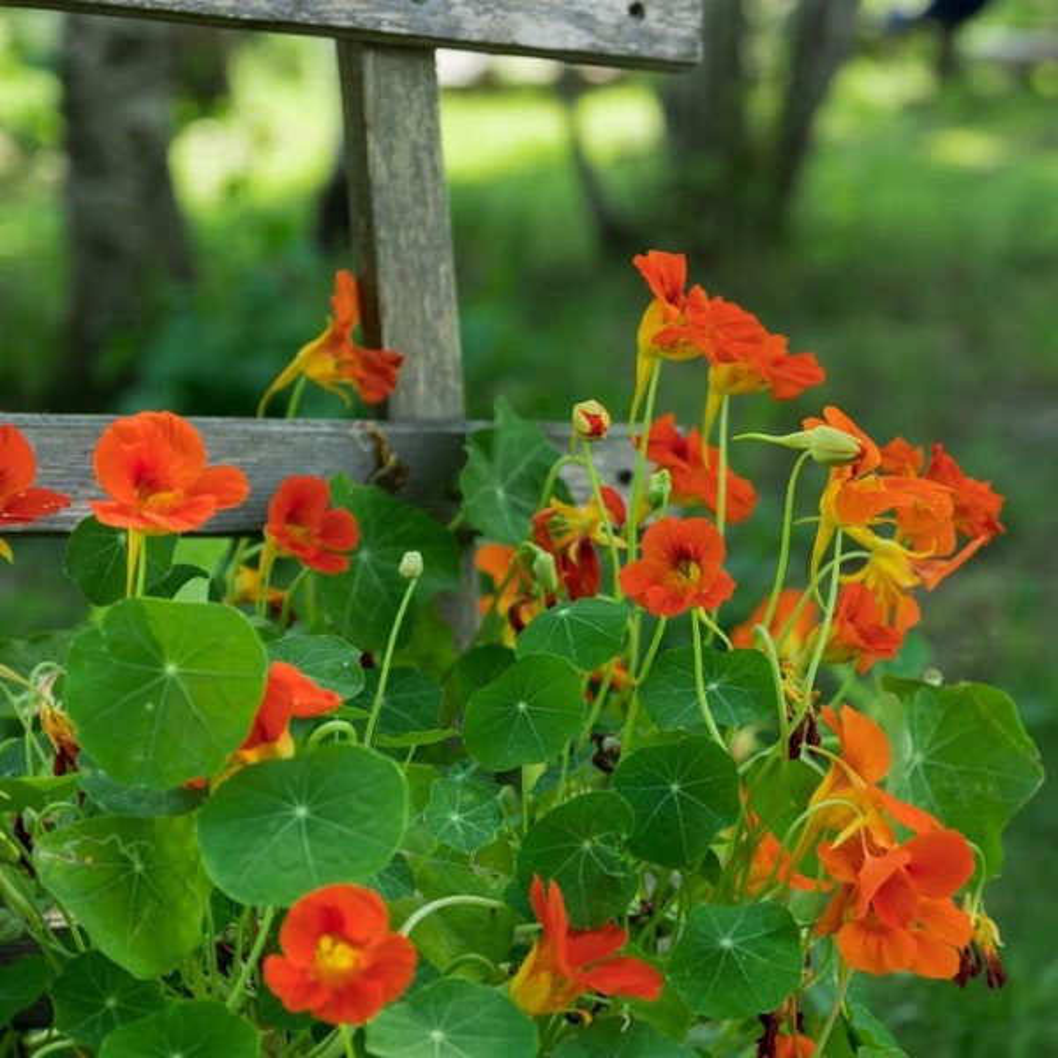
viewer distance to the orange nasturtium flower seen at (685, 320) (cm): 102
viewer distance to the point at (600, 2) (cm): 120
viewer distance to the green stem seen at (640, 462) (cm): 105
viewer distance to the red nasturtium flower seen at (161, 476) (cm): 90
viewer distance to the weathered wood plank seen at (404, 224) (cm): 119
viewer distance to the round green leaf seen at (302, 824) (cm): 85
